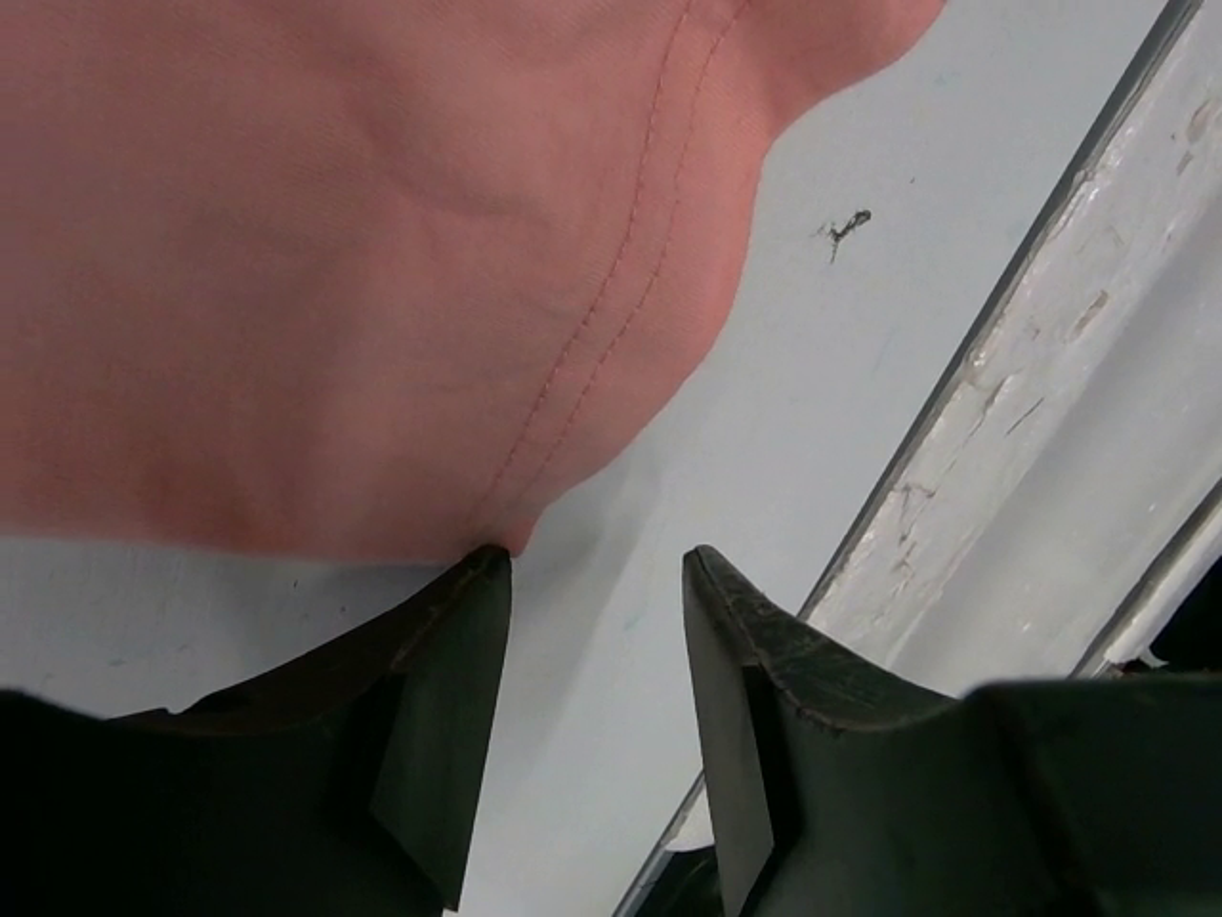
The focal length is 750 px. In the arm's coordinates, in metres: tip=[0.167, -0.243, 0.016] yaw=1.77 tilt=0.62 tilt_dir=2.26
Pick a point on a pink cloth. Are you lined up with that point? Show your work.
Pink cloth: at (363, 268)
Where the gripper would land if it went straight down: (564, 526)
Error right in the picture: about -0.033 m
Error up in the picture: about 0.066 m
Picture right, in the arm's axes = (cos(yaw), sin(yaw)) = (cos(1.77), sin(1.77)) = (-0.198, 0.980)
Picture up, in the arm's axes = (-sin(yaw), cos(yaw)) = (-0.980, -0.198)
Move = error right * picture right + error up * picture up = -0.033 * (-0.198, 0.980) + 0.066 * (-0.980, -0.198) = (-0.058, -0.045) m
New position = tip + move = (0.167, -0.243) + (-0.058, -0.045) = (0.109, -0.288) m
Distance to move = sqrt((-0.058)^2 + (-0.045)^2) = 0.073 m
Lined up (within 0.02 m)? 0.073 >= 0.02, so no
